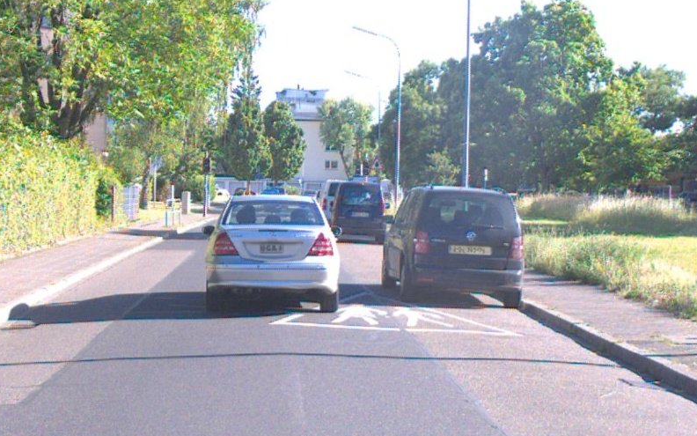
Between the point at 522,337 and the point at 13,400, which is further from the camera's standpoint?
the point at 522,337

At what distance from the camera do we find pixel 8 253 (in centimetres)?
2850

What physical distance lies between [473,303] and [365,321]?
3911 millimetres

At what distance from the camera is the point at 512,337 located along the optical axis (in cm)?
1628

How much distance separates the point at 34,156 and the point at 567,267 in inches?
503

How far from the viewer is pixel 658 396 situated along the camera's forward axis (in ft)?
39.3

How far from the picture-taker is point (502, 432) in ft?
31.5

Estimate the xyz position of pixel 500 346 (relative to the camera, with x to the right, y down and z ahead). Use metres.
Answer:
(1.59, 1.28, 15.09)

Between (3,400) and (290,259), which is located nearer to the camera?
(3,400)

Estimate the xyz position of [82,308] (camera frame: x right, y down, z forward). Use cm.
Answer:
(-360, 117, 1905)

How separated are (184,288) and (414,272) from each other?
4125 millimetres

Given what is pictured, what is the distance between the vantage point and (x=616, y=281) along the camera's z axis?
2294 cm

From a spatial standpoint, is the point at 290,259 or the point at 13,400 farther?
the point at 290,259

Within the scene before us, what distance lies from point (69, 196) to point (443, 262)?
19175 millimetres

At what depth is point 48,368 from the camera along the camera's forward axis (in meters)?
12.8

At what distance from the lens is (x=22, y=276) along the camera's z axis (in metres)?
23.8

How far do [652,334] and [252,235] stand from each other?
4.70m

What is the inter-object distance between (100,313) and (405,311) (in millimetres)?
4012

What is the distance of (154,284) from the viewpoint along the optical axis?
23352mm

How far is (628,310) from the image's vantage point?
19250mm

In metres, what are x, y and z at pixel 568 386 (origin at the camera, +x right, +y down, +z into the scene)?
(1.85, 1.35, 12.15)
